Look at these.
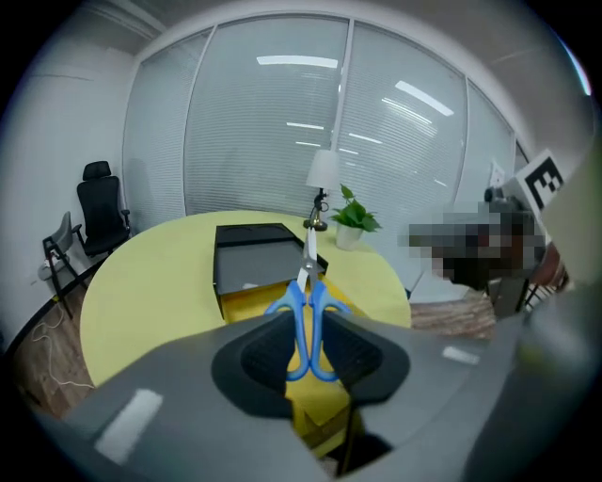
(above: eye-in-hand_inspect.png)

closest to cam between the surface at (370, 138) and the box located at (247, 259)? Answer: box located at (247, 259)
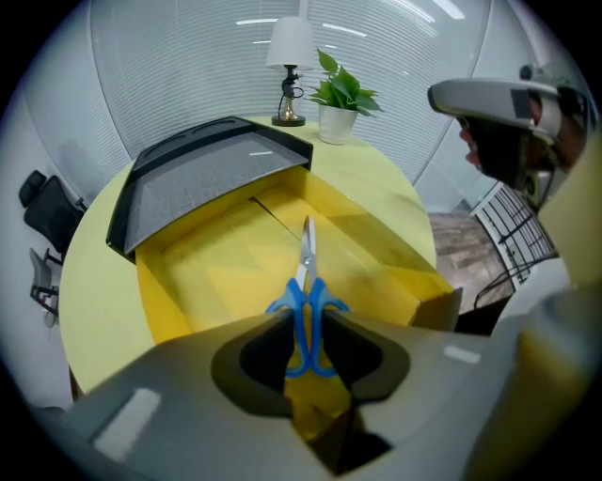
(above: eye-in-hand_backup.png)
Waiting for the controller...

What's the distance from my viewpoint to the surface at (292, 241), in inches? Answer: 6.0
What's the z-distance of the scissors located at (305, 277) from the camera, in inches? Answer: 4.9
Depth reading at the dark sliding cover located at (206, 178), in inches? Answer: 4.7
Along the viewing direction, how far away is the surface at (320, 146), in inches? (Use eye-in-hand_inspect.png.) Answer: 30.2
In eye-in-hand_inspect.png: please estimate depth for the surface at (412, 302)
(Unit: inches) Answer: 51.2
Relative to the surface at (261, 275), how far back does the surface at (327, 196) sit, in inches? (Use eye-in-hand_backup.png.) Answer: 1.0
